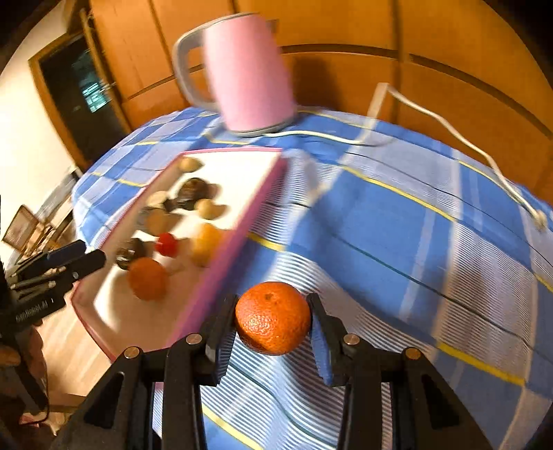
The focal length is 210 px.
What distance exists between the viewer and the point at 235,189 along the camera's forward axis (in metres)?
0.271

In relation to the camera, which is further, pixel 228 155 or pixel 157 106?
pixel 157 106

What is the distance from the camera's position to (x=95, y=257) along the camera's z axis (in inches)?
5.74

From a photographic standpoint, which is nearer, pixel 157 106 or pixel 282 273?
pixel 282 273

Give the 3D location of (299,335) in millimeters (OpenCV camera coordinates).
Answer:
(13, 44, 93)

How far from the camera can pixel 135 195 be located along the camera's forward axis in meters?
0.338

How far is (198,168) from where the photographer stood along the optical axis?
0.326m

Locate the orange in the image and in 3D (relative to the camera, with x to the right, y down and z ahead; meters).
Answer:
(272, 318), at (0.000, 0.035, 0.092)

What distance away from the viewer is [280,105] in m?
0.323

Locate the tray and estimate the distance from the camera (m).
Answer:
[221, 273], 0.185 m

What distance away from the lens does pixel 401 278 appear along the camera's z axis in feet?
0.553

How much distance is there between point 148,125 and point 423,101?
0.963 meters

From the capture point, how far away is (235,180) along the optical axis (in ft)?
0.930

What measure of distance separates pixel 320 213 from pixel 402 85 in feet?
1.151

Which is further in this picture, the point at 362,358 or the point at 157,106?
the point at 157,106

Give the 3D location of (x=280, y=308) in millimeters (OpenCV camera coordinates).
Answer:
(4, 31, 95)

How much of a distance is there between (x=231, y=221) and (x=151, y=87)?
1.013m

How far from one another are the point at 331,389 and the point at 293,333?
7.4 cm

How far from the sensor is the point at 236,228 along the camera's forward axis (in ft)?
0.637
